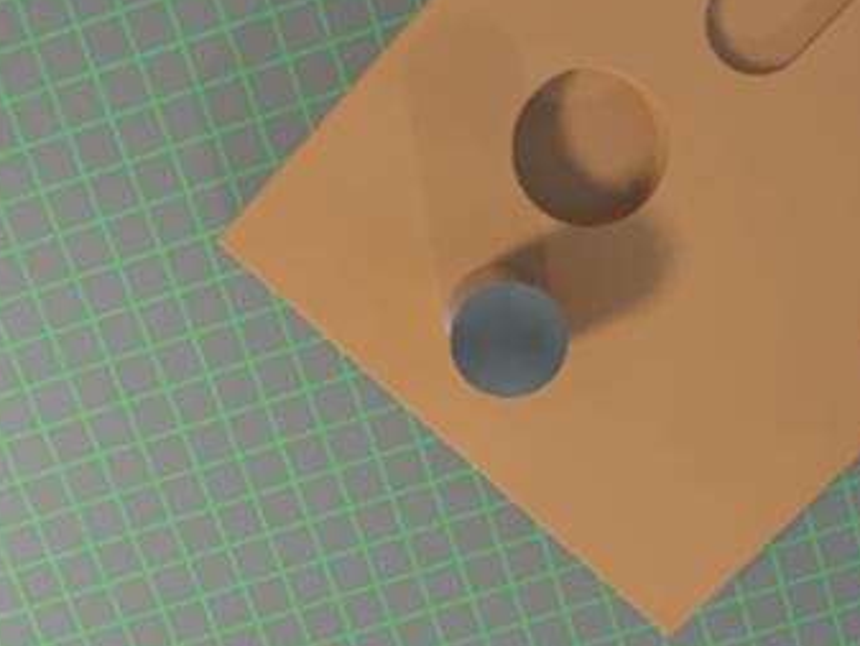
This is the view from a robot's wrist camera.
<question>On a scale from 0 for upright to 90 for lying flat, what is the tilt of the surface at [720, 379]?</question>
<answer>90°</answer>
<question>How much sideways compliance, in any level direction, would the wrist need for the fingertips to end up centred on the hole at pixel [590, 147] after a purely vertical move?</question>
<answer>2.7 in</answer>
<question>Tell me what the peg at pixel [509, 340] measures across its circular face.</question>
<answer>0.8 in</answer>
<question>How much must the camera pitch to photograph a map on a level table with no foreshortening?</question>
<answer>13°</answer>
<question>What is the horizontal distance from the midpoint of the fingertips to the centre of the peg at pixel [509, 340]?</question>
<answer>1.4 in</answer>
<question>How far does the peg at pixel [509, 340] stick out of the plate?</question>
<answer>0.8 in</answer>
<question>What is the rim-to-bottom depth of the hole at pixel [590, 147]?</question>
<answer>0.4 in</answer>
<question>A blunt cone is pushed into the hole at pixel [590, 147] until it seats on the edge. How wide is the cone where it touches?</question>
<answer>1.2 in</answer>
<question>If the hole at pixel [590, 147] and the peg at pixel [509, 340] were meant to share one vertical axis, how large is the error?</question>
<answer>1.4 in</answer>
